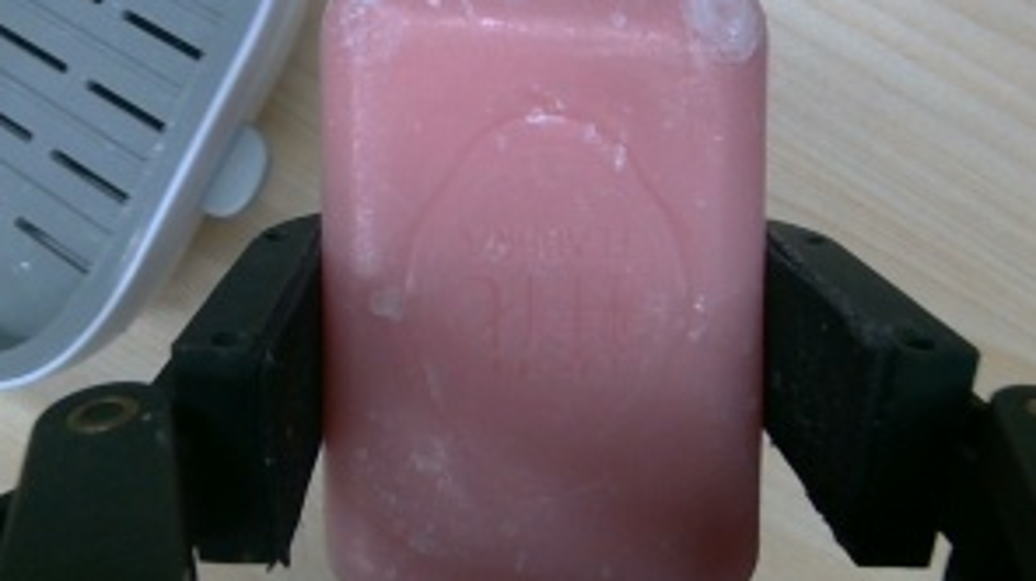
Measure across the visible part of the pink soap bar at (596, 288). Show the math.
Real span: about 4.9 cm
Opposite edges: (327, 288), (761, 288)
Span in pixels = 761 - 327 = 434 px
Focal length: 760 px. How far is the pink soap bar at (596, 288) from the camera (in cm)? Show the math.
Depth = focal length * real span / span in pixels = 760 * 4.9 / 434 = 8.6 cm
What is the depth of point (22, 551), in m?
0.053
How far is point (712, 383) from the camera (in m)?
0.084
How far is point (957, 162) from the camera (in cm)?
19.6
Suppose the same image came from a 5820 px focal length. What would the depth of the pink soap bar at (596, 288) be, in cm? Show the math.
Depth = focal length * real span / span in pixels = 5820 * 4.9 / 434 = 65.7 cm
